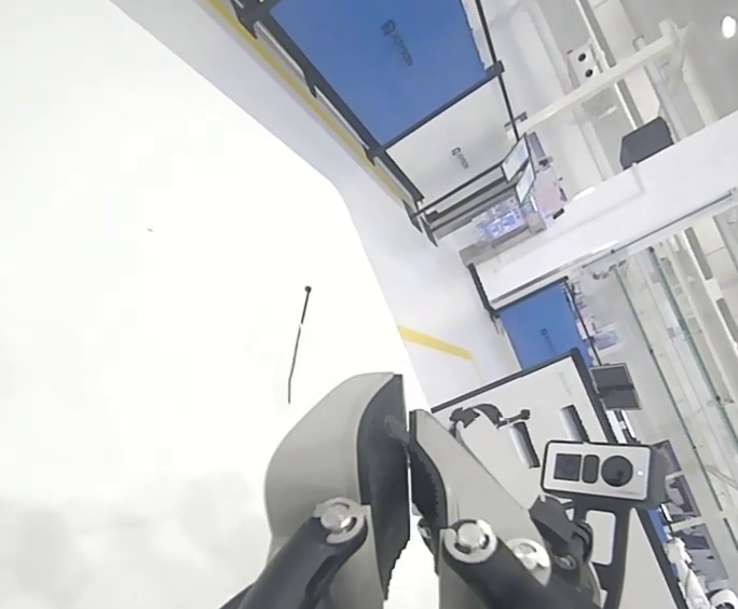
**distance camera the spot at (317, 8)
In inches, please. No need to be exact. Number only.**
93

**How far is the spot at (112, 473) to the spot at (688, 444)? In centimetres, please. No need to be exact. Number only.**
541

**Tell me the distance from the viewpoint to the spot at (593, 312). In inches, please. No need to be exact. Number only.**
187

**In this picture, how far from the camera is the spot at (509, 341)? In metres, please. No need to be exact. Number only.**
4.26

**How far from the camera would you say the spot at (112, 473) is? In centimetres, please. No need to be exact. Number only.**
24

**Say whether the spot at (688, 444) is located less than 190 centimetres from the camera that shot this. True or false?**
false

